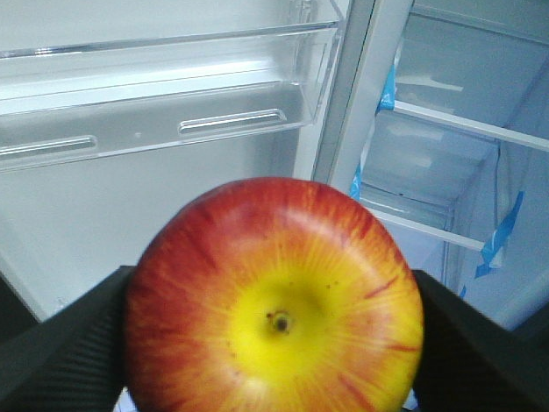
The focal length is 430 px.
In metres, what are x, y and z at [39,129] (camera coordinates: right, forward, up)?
(-0.159, 0.294, 0.052)

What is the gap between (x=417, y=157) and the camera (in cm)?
107.8

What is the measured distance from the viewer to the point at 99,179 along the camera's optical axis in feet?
1.337

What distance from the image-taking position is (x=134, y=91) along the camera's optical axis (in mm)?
323

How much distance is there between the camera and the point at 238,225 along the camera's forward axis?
3.75 inches

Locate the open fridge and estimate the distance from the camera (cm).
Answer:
(451, 171), 107.3 cm

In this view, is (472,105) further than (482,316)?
Yes

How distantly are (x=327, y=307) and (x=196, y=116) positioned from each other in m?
0.245

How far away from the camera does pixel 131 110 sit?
31.1cm

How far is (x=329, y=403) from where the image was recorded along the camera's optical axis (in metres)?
0.088

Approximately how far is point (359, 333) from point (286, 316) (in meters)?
0.015

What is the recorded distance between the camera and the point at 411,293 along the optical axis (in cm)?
9.9

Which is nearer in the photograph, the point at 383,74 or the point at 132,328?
the point at 132,328

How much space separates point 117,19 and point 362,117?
29.7 centimetres

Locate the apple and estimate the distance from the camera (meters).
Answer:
(273, 301), 0.094 meters

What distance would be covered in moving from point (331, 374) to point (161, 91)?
28.3cm

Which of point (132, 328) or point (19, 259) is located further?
point (19, 259)

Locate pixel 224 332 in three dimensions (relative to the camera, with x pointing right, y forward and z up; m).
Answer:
(-0.010, 0.090, -0.026)

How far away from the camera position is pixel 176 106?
0.317 metres
